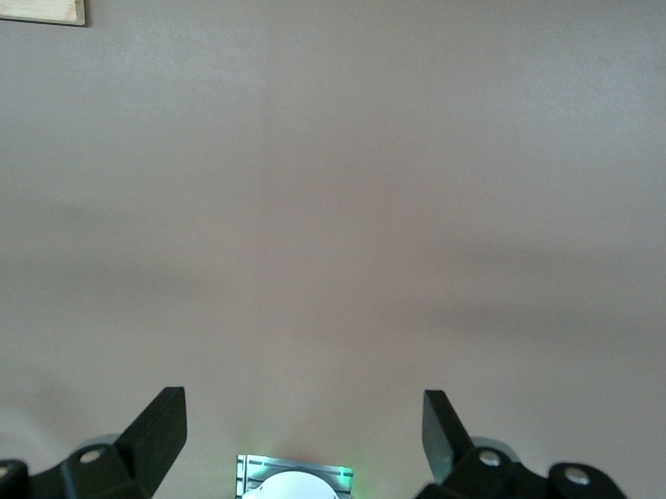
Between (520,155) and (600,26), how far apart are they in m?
0.163

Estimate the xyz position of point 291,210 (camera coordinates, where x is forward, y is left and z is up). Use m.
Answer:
(0.545, 0.055, 0.053)

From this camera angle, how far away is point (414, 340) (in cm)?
58.6

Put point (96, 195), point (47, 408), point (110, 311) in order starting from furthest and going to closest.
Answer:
point (47, 408), point (110, 311), point (96, 195)

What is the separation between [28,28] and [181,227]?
0.302 metres

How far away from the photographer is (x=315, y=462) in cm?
65.9

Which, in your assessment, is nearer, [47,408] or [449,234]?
[449,234]

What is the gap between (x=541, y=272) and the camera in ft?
1.789

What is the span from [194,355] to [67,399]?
240 mm

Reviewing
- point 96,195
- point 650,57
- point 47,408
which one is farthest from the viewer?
point 47,408

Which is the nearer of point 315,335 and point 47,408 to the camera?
point 315,335

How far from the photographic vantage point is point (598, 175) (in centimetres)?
50.6

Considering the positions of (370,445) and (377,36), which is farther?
(370,445)

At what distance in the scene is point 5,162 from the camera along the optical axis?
0.553 metres

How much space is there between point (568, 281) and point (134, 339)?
25.08 inches

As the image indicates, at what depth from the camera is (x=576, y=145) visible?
1.635 ft

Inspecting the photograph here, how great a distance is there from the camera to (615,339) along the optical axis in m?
0.563

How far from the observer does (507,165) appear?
0.510 metres

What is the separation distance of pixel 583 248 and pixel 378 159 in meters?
0.299

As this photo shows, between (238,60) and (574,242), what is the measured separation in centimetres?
49.3

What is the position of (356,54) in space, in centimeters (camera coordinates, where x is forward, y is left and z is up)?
(48.7, -2.8, 23.6)

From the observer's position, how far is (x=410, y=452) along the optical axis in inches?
25.22

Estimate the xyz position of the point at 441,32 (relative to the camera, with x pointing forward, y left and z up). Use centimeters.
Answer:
(47.4, -12.8, 25.6)
